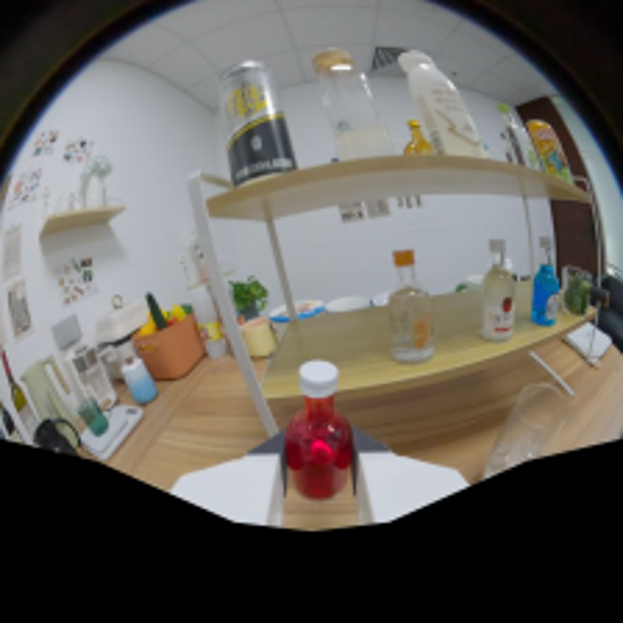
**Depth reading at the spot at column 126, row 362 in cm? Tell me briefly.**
Maybe 48.3 centimeters.

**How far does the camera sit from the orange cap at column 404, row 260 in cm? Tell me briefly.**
Looks like 18.1 centimeters.

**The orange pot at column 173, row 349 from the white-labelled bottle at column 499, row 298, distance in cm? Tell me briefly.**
That's roughly 68.2 centimeters.

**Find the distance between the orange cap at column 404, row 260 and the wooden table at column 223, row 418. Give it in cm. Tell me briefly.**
The distance is about 41.9 centimeters.

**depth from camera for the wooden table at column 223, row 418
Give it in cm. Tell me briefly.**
Looks like 41.7 centimeters.

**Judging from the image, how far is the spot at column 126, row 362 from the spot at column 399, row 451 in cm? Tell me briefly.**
The distance is about 63.5 centimeters.

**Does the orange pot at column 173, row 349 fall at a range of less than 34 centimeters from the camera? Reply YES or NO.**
NO

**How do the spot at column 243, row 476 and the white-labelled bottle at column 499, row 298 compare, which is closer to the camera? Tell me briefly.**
It looks like the spot at column 243, row 476 is nearer.

